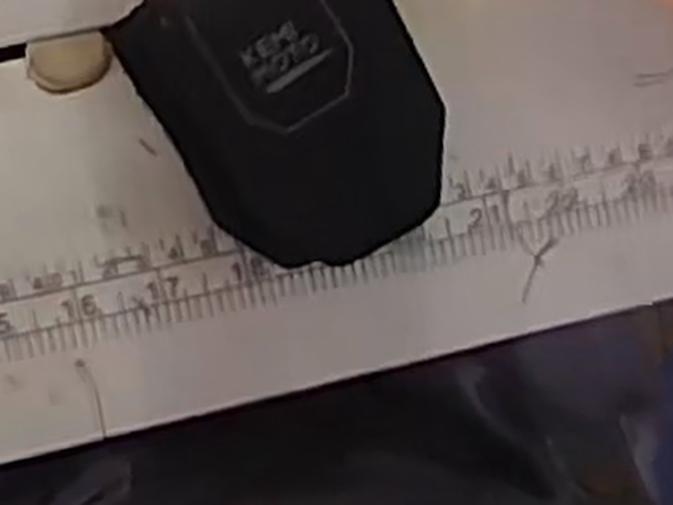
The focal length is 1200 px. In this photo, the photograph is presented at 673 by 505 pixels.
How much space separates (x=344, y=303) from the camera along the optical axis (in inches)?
14.32

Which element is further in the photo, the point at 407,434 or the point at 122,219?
the point at 407,434

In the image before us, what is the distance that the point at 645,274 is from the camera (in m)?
0.38

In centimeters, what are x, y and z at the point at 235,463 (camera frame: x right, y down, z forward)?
(-4.2, 8.6, 49.3)

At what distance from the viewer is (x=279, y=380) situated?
1.182 ft

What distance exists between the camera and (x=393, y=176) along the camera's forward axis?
1.125 ft

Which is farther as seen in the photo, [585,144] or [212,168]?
[585,144]

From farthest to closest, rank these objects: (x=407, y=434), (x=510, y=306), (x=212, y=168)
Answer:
(x=407, y=434) → (x=510, y=306) → (x=212, y=168)

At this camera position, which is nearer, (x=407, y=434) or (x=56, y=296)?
(x=56, y=296)

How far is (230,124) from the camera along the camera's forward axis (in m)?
0.33

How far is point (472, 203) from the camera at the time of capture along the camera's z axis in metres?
0.37

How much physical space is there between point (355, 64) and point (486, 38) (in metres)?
0.06

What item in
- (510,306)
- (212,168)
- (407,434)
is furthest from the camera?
(407,434)

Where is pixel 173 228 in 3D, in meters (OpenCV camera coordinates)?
(-0.049, -0.007, 0.357)

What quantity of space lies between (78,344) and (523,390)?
9.63 inches

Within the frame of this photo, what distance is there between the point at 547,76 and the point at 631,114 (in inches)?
1.18

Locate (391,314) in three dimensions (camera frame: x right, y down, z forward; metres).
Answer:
(0.017, 0.019, 0.366)

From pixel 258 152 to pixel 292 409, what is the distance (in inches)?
8.02

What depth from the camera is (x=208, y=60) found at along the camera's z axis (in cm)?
32.9

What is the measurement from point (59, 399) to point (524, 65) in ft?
0.57

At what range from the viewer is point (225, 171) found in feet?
1.10

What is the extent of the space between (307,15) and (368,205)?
56 millimetres

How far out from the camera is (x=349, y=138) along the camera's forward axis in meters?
0.34
